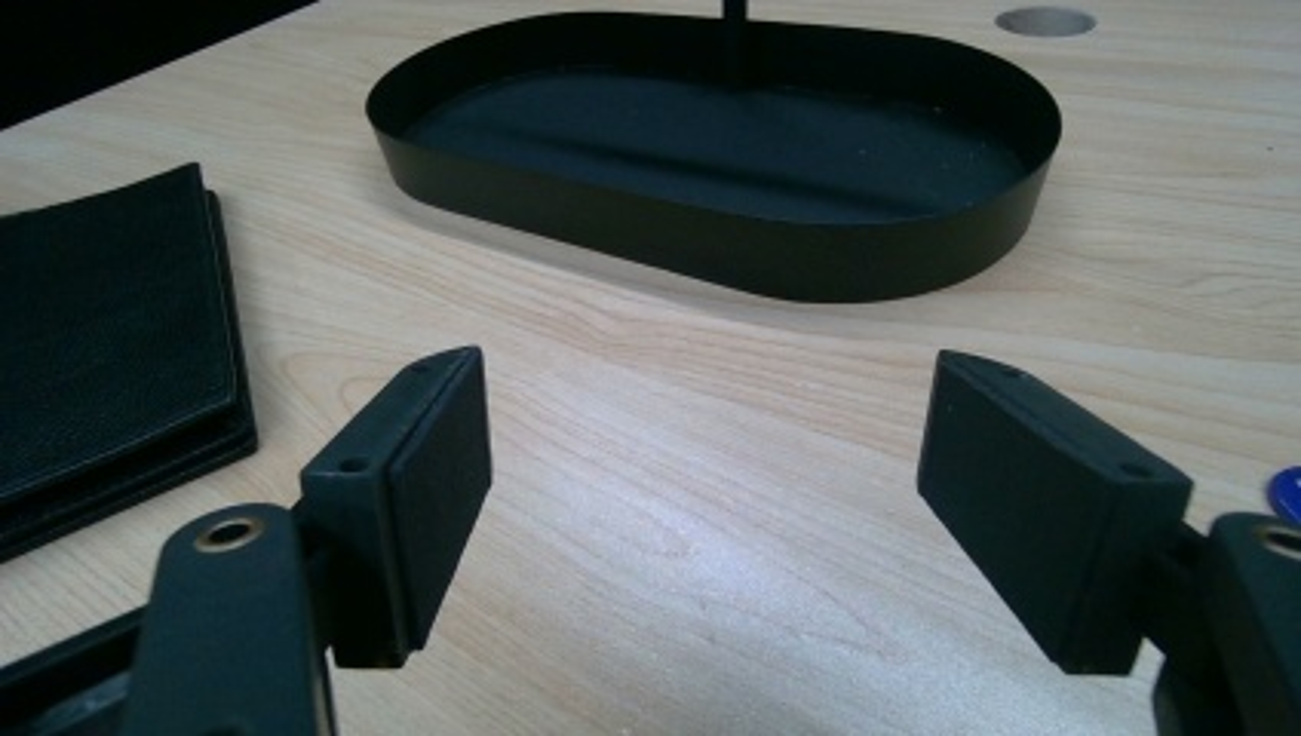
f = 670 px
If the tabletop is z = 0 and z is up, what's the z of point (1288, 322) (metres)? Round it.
0.00 metres
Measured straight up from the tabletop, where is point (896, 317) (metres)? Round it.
0.00 metres
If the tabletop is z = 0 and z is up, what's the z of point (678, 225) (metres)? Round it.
0.02 metres
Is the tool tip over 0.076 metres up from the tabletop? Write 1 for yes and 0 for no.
0
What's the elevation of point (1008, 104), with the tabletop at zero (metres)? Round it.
0.02 metres
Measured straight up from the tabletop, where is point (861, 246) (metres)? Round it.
0.02 metres
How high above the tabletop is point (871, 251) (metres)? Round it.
0.02 metres
